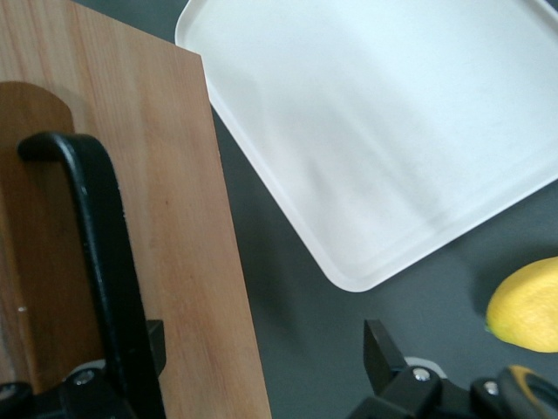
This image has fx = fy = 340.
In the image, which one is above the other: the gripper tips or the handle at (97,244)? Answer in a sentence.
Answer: The handle at (97,244) appears above the gripper tips in the image.
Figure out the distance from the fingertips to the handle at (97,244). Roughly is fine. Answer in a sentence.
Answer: It measures 8 cm.
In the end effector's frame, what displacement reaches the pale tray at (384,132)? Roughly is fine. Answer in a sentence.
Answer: Move 10 cm to the right, 10 cm up and 17 cm forward.
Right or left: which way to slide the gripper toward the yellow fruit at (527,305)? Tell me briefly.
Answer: Right, that's it.
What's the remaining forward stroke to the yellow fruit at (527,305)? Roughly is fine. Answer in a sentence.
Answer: It's 8 cm.
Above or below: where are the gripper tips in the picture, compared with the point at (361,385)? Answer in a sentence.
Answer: In the picture, the gripper tips are above the point at (361,385).
